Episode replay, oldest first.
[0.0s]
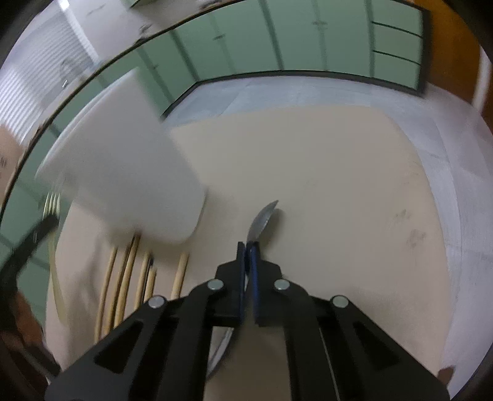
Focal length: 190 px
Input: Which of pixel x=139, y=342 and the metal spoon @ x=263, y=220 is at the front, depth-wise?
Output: pixel x=139, y=342
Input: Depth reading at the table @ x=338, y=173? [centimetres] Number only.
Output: 14.8
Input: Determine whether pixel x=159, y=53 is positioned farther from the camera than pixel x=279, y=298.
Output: Yes
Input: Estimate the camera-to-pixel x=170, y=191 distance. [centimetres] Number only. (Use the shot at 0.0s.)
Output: 11.8
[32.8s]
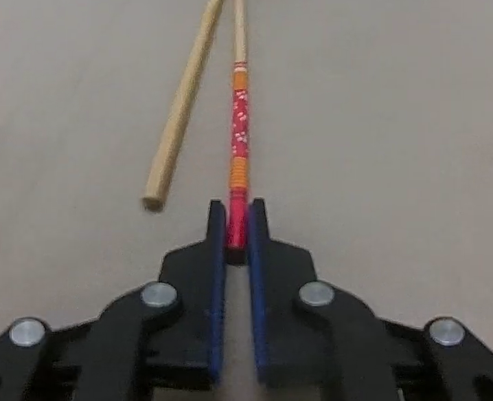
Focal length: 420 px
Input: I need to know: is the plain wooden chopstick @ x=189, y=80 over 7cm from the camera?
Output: Yes
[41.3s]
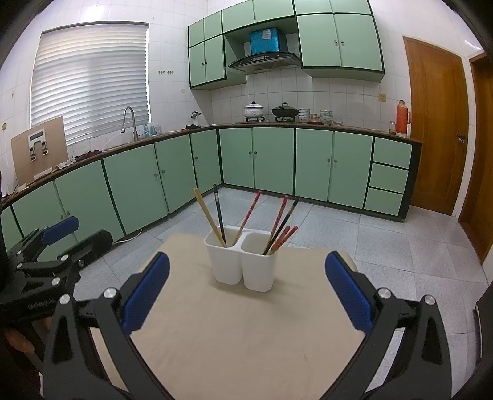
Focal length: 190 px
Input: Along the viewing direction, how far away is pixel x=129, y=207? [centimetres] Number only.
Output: 136.9
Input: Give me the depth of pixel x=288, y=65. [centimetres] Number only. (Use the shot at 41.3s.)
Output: 172.8
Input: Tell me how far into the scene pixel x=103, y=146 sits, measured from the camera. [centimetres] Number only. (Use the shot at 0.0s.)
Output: 6.7
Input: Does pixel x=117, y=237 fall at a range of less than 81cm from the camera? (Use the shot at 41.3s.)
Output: No
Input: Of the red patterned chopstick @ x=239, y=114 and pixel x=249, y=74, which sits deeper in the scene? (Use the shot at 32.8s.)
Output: pixel x=249, y=74
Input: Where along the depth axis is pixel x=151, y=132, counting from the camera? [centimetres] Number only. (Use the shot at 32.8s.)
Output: 16.2
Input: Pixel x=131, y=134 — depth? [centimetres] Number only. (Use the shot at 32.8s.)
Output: 16.2
